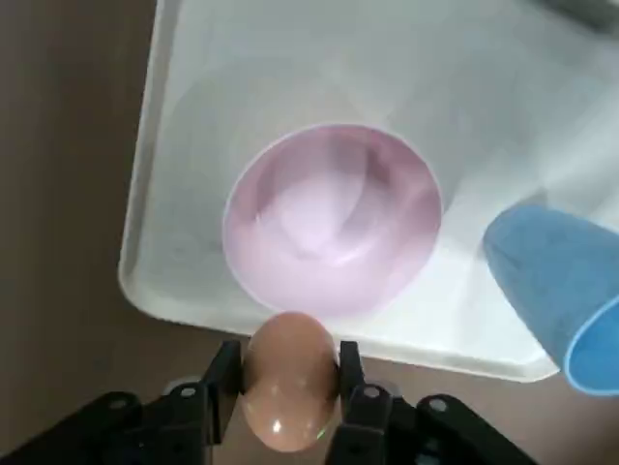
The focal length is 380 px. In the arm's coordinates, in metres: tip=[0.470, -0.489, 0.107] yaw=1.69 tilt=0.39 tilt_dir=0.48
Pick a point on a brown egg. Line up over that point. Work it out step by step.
Brown egg: at (287, 375)
Spot straight below the gripper: (291, 359)
Offset right in the image ≈ -0.002 m
Offset up in the image ≈ 0.009 m (measured parallel to the ground, though from here the point appears below the landing spot)
Image right, in the arm's axes = (cos(yaw), sin(yaw)) = (cos(1.69), sin(1.69)) = (-0.119, 0.993)
Image up, in the arm's axes = (-sin(yaw), cos(yaw)) = (-0.993, -0.119)
Move = offset right × image right + offset up × image up = -0.002 × (-0.119, 0.993) + 0.009 × (-0.993, -0.119) = (-0.009, -0.003) m
New position = tip + move = (0.470, -0.489) + (-0.009, -0.003) = (0.461, -0.492) m
Distance to move = √((-0.009)² + (-0.003)²) = 0.009 m
Lined up before moving (within 0.02 m)? 0.009 < 0.02, so yes
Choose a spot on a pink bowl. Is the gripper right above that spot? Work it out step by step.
Pink bowl: at (333, 218)
Spot straight below the gripper: (291, 359)
Offset right in the image ≈ 0.036 m
Offset up in the image ≈ 0.014 m
Image right, in the arm's axes = (cos(yaw), sin(yaw)) = (cos(1.69), sin(1.69)) = (-0.119, 0.993)
Image up, in the arm's axes = (-sin(yaw), cos(yaw)) = (-0.993, -0.119)
Move = offset right × image right + offset up × image up = 0.036 × (-0.119, 0.993) + 0.014 × (-0.993, -0.119) = (-0.018, 0.034) m
New position = tip + move = (0.470, -0.489) + (-0.018, 0.034) = (0.452, -0.455) m
Distance to move = √((-0.018)² + 0.034²) = 0.038 m
Lined up (within 0.02 m)? 0.038 ≥ 0.02, so no
